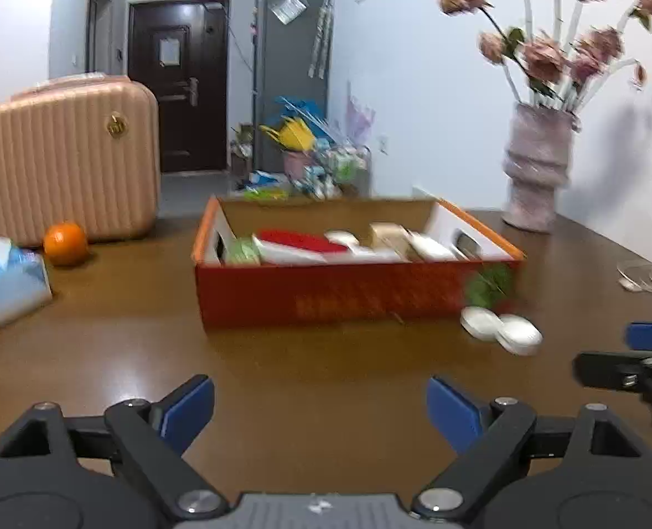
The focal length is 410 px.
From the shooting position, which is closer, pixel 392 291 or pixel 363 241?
pixel 392 291

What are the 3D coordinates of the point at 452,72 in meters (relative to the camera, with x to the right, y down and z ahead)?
(0.455, -0.698, 1.330)

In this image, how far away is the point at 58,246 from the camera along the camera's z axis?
0.46m

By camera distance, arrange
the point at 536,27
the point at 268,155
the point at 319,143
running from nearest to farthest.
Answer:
the point at 536,27, the point at 319,143, the point at 268,155

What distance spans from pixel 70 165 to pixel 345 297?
43.0cm

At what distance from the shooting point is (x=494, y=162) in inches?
46.00

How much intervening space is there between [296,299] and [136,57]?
15.486 ft

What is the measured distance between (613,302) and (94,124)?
745 millimetres

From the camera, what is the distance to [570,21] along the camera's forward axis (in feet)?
2.37

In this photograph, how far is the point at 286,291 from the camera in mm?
359

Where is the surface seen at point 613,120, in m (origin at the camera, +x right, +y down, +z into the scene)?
(0.606, -0.311, 0.679)

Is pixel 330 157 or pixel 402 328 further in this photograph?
pixel 330 157

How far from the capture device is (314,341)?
0.36 meters

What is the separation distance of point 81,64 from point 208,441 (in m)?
3.50

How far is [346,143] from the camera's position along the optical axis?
2.54 metres

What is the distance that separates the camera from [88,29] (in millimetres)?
2724

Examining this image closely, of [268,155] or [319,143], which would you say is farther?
[268,155]

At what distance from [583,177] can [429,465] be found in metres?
0.83

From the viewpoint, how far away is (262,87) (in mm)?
2834

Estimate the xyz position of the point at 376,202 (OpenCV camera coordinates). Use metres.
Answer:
(0.071, -0.088, 0.576)

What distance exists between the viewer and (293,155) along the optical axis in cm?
276.6

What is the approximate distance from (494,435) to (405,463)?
0.18 m

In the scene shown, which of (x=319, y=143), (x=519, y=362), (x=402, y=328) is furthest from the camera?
(x=319, y=143)
